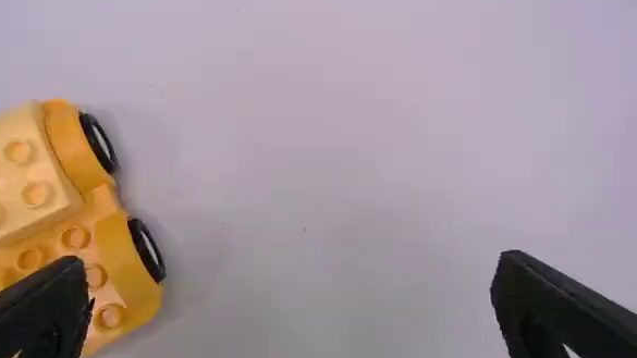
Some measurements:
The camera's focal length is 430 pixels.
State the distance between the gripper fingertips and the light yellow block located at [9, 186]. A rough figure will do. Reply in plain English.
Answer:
The separation between the fingertips and the light yellow block located at [9, 186] measures 4 inches.
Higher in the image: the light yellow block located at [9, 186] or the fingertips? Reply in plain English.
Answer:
The light yellow block located at [9, 186] is higher in the image.
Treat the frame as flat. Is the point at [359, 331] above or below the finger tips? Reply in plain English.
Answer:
The point at [359, 331] appears below the finger tips in the frame.
